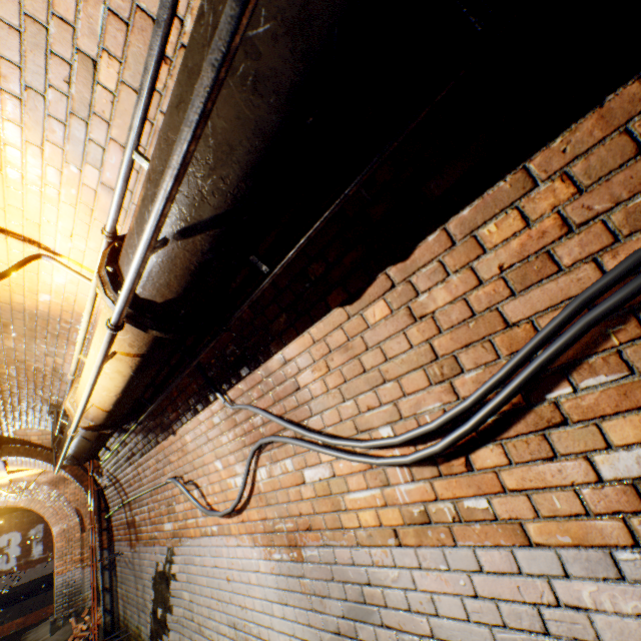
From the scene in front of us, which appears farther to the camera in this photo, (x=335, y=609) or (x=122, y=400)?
(x=122, y=400)

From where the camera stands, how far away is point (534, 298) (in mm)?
1124

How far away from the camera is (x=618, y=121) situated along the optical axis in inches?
35.7

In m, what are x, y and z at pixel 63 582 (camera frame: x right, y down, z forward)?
(-8.31, 8.47, 10.37)

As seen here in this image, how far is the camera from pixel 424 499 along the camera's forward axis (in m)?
1.48

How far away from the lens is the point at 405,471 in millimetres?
1553

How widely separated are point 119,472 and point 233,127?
6.69 meters

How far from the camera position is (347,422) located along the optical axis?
5.93 ft

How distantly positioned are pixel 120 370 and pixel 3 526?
28557mm

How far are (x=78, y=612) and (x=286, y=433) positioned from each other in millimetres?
13704

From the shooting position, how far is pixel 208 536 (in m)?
3.26

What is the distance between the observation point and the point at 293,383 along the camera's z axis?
2.08 meters

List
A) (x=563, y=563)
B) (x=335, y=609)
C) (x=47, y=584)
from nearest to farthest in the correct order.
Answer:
(x=563, y=563) < (x=335, y=609) < (x=47, y=584)

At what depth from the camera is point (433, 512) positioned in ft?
4.76

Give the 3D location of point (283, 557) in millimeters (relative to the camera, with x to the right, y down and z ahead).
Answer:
(-263, 1705, 2307)

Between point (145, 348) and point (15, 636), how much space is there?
27.1 meters

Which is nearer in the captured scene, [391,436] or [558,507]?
[558,507]

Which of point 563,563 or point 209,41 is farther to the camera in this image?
point 563,563

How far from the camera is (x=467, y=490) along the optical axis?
1.34 m

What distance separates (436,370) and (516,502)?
556 millimetres

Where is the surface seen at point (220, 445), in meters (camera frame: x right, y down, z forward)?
(-0.91, 1.14, 2.93)

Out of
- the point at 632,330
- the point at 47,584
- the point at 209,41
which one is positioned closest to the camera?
the point at 209,41

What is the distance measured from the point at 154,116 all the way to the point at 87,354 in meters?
2.90
